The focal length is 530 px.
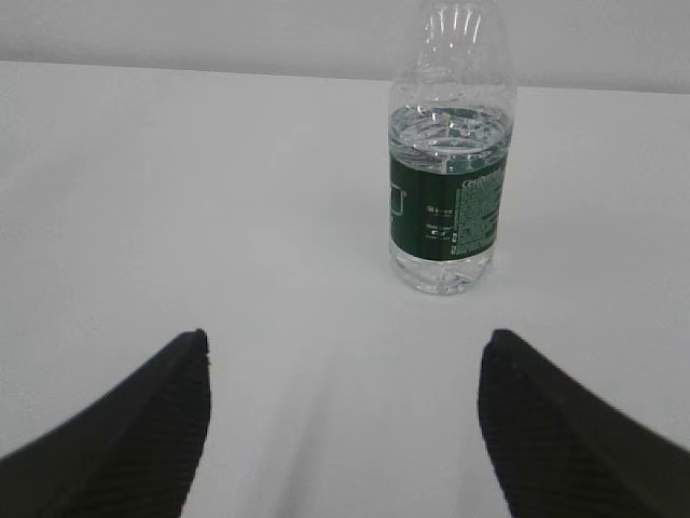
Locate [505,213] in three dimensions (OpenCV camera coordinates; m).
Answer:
(0.106, -0.017, 0.355)

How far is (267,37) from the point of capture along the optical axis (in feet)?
1.834

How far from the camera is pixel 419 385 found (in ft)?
0.824

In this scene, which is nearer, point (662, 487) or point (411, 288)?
point (662, 487)

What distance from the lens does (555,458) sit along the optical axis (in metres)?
0.083

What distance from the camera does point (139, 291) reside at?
31.1 cm

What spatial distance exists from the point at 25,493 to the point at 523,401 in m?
0.077

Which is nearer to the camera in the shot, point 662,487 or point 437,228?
point 662,487

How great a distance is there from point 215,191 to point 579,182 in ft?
0.864

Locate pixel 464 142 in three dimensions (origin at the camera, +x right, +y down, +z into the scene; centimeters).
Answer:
(5.4, -4.4, 24.4)

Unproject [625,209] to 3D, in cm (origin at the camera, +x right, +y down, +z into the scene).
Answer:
(18.3, -1.9, 35.1)

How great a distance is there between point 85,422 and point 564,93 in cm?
50.4

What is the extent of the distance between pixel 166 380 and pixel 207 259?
0.246 meters

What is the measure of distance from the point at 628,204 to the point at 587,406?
0.313m

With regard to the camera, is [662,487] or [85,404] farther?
[85,404]

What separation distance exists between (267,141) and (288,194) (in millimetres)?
83

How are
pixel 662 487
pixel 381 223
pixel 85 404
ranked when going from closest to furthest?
1. pixel 662 487
2. pixel 85 404
3. pixel 381 223

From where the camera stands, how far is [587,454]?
75 millimetres

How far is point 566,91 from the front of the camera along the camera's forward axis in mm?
496

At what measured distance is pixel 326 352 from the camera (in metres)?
0.270

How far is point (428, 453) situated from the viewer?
0.222 m

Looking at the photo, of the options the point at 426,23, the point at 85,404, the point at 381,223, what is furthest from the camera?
the point at 426,23

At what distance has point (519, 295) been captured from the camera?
0.296m
